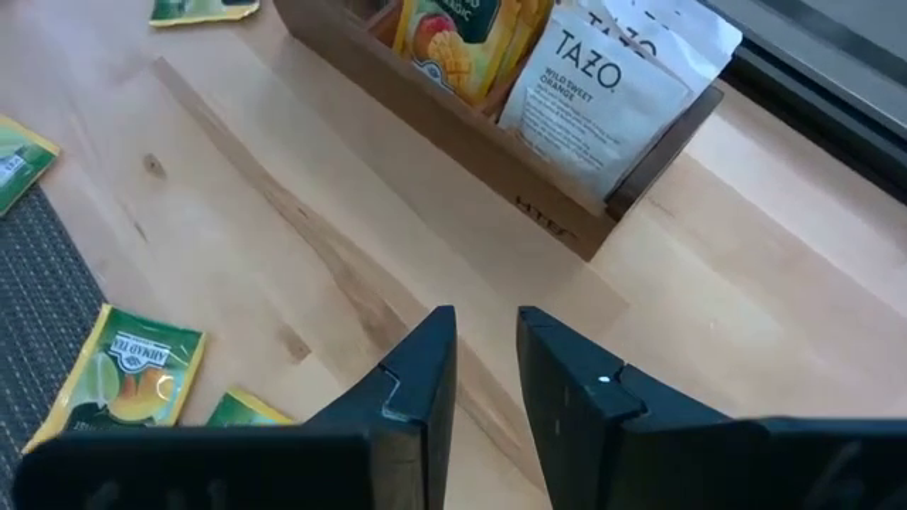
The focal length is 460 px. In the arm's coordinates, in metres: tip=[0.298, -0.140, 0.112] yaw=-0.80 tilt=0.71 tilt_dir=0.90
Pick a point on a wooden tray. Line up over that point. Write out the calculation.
Wooden tray: pixel (347, 27)
Where the gripper would land: (502, 377)
Gap right in the picture ≈ -0.073 m
Gap up in the picture ≈ 0.172 m
Picture right, in the arm's axes = (cos(yaw), sin(yaw)) = (cos(-0.80), sin(-0.80)) = (0.697, -0.717)
Picture up, in the arm's axes = (-sin(yaw), cos(yaw)) = (0.717, 0.697)
Move = gap right * picture right + gap up * picture up = -0.073 * (0.697, -0.717) + 0.172 * (0.717, 0.697) = (0.072, 0.172) m
New position = tip + move = (0.298, -0.140) + (0.072, 0.172) = (0.370, 0.032) m
Length of the move = sqrt(0.072^2 + 0.172^2) = 0.186 m
Lined up already (within 0.02 m)? 0.186 >= 0.02, so no
